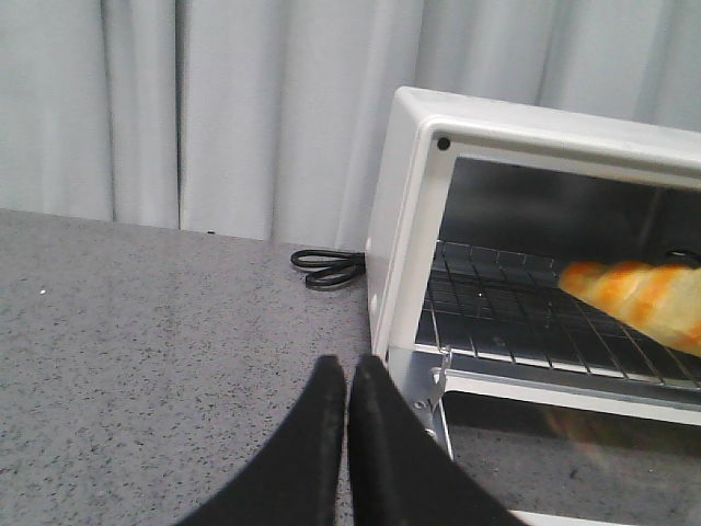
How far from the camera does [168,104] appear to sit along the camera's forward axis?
0.583 metres

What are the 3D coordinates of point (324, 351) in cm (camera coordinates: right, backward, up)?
(-2.2, -44.1, -9.2)

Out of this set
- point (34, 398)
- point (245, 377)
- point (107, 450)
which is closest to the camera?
point (107, 450)

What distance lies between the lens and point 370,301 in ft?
1.467

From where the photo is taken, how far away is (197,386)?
14.88 inches

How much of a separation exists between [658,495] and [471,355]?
13.9cm

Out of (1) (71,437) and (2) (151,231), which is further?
(2) (151,231)

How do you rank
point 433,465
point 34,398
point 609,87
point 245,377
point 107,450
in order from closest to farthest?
point 433,465
point 107,450
point 34,398
point 245,377
point 609,87

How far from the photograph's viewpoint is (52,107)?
0.581 m

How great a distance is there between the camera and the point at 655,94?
1.957 feet

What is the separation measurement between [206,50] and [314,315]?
0.981 ft

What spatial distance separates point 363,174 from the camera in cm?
61.2

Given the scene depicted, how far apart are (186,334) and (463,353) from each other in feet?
0.724

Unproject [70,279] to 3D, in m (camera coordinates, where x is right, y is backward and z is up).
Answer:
(-0.258, -0.496, -0.038)

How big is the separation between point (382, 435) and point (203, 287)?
1.518 feet

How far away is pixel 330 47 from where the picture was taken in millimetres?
575

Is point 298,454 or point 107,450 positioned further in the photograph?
point 107,450

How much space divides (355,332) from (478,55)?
1.071ft

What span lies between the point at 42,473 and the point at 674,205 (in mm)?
575

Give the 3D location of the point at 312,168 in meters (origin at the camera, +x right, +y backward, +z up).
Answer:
(-0.045, -0.624, 0.082)

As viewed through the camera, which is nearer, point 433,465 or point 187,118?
point 433,465

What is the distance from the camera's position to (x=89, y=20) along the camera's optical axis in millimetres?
553

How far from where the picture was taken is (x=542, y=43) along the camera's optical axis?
1.955 ft
